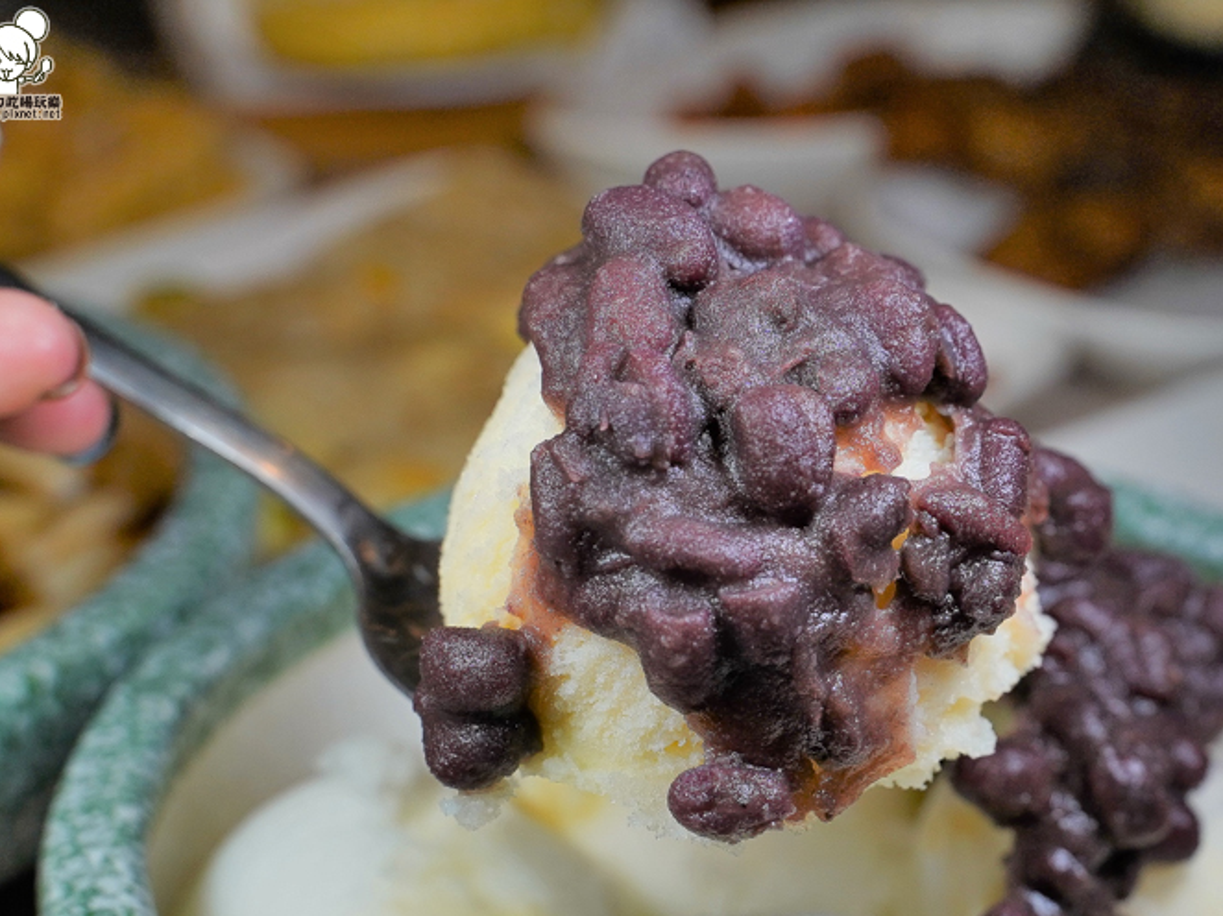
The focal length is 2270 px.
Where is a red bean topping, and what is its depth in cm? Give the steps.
Position in the image: (758, 481)
Endpoints: (669, 159), (852, 796)
Apparent size = sqrt((852 - 669)^2 + (796 - 159)^2) = 663 px
True size ≈ 5.8 cm
Depth = focal length * true size / apparent size = 2270 * 5.8 / 663 = 19.9 cm
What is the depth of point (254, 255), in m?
0.472
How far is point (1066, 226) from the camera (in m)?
0.466
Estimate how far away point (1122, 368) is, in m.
0.441
